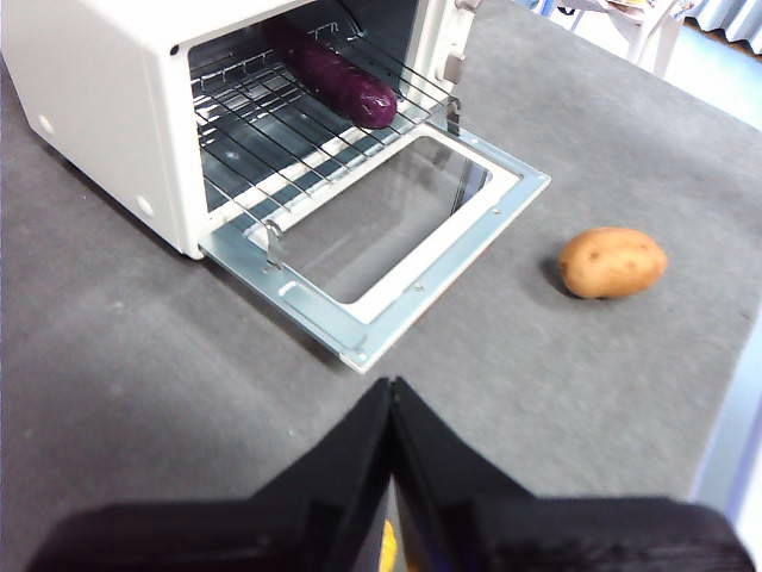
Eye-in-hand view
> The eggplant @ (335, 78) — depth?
about 49.9 centimetres
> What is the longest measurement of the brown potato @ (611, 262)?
about 9.3 centimetres
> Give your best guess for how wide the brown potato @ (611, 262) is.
about 6.3 centimetres
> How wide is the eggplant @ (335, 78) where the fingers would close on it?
about 4.3 centimetres
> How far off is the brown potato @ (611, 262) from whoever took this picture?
about 46.1 centimetres
